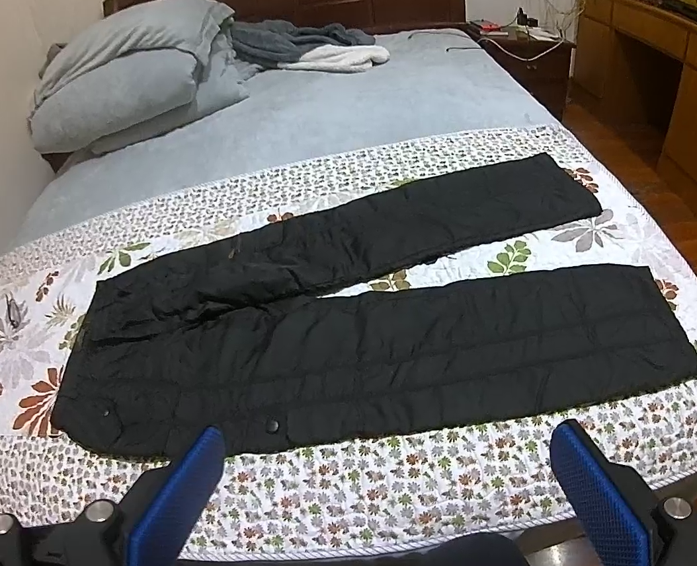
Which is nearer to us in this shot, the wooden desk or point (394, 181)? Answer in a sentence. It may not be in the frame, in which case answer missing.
The wooden desk and point (394, 181) differ in depth, and the closer of them is point (394, 181).
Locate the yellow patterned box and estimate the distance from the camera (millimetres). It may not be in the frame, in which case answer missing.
missing
